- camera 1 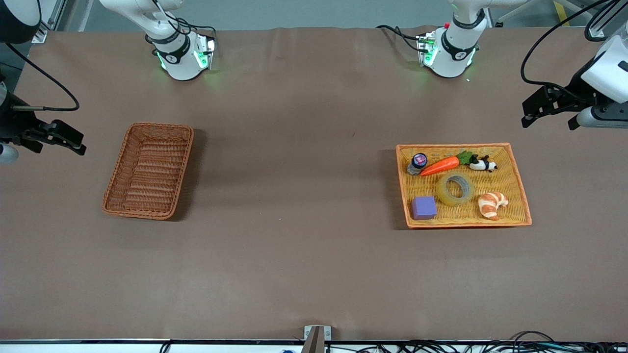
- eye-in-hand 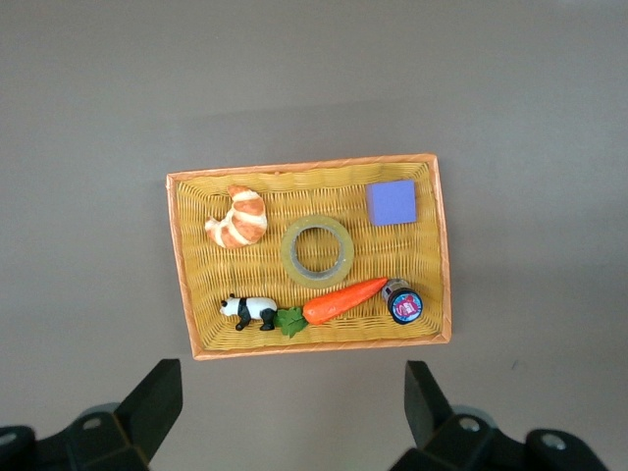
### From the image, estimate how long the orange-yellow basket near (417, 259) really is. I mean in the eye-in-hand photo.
39.7 centimetres

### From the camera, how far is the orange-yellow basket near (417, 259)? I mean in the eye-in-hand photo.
60.4 centimetres

